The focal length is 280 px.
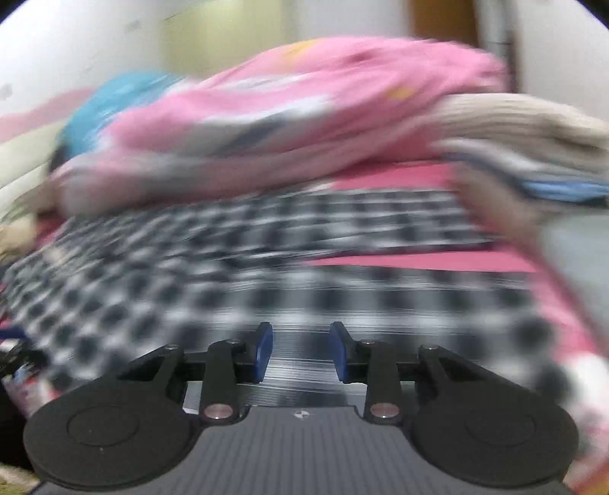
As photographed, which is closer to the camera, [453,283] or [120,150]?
[453,283]

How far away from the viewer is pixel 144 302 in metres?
0.295

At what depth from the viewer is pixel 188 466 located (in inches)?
1.56

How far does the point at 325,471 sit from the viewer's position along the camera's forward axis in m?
0.041

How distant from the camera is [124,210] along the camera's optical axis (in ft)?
1.970

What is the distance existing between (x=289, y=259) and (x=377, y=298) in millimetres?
116

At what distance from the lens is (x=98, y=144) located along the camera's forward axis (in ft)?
1.759

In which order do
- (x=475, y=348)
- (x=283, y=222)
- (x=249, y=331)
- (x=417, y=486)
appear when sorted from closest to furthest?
1. (x=417, y=486)
2. (x=475, y=348)
3. (x=249, y=331)
4. (x=283, y=222)

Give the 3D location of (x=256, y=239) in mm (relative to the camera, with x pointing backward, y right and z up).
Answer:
(-386, -64, 32)

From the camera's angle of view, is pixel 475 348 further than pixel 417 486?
Yes

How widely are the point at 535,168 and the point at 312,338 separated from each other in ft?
1.067

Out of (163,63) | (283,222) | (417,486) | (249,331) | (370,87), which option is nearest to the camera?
(417,486)

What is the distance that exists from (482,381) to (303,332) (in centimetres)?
18.6

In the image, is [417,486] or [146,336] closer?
[417,486]

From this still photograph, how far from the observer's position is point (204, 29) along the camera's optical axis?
1610mm

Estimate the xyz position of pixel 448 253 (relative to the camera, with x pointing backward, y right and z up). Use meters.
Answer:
(-0.320, 0.180, 0.011)

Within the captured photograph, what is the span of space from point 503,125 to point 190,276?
0.456 metres

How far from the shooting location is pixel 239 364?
8.6 cm

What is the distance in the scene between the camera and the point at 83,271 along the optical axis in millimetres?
360

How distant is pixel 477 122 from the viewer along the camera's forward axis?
0.336 meters

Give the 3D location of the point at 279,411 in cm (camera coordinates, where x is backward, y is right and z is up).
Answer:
(-5.9, -0.5, -3.4)

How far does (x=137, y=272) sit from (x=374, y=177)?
0.485m

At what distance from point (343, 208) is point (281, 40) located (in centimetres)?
209.0
